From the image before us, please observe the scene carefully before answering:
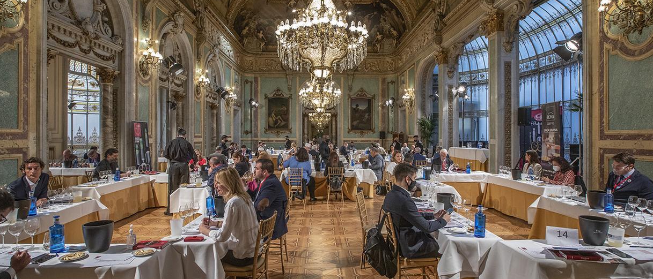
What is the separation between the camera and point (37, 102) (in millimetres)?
6685

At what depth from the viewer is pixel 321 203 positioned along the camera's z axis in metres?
9.52

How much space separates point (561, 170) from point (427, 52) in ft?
37.8

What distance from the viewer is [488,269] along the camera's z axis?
121 inches

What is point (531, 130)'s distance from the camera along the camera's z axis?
11.0 m

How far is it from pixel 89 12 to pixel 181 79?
4.88 meters

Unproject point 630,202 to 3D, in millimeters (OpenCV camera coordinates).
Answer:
(2812, 585, 3427)

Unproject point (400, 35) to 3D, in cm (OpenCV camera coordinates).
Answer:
(435, -611, 2197)

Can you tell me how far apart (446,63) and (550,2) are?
17.6 ft

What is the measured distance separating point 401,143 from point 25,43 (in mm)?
16847

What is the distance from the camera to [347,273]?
15.3 ft

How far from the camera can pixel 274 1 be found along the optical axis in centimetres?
2065

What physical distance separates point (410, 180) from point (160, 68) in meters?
10.7

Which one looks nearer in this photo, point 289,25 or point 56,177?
point 56,177

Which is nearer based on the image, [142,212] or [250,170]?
[142,212]

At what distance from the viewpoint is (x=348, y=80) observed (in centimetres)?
2327

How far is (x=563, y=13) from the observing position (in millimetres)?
15427

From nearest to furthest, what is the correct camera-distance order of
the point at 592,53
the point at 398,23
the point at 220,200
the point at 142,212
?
the point at 220,200 < the point at 592,53 < the point at 142,212 < the point at 398,23

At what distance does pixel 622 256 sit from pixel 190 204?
3.38 m

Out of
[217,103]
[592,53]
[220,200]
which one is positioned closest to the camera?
[220,200]

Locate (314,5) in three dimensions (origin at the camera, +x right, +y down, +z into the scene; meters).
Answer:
(-0.30, -3.26, 9.09)

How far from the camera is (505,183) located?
7604mm
